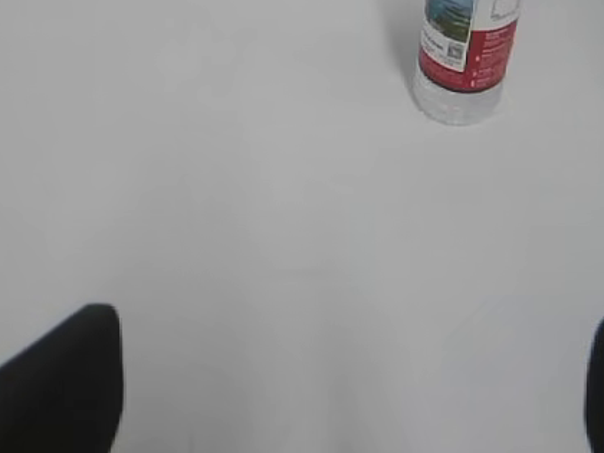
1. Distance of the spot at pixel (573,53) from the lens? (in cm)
54.6 centimeters.
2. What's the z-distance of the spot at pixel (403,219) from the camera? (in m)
0.444 meters.
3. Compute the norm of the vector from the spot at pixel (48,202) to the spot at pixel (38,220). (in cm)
1.5 centimeters.
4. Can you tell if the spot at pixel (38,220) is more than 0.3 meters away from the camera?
Yes.
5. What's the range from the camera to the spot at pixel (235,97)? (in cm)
52.1 centimeters.
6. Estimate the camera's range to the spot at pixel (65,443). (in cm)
9.7 centimeters.
